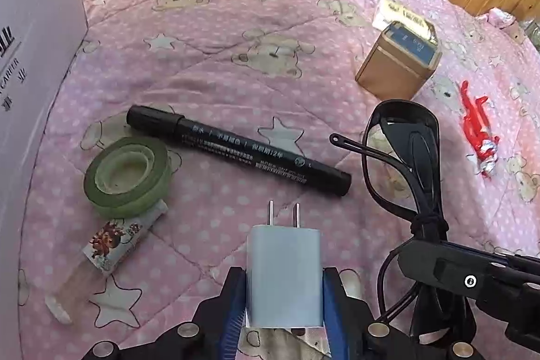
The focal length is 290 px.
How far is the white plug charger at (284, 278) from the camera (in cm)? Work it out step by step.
Physical size ≈ 4.1 cm
Opposite edges: (284, 226), (285, 327)
Size in the image = √((285 - 284)² + (327 - 226)²) = 101 px
Distance from the camera = focal length × physical size / size in the image = 290 × 4.1 / 101 = 11.8 cm
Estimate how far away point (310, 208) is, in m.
0.16
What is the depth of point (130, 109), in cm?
14.4
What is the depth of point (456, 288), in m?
0.10
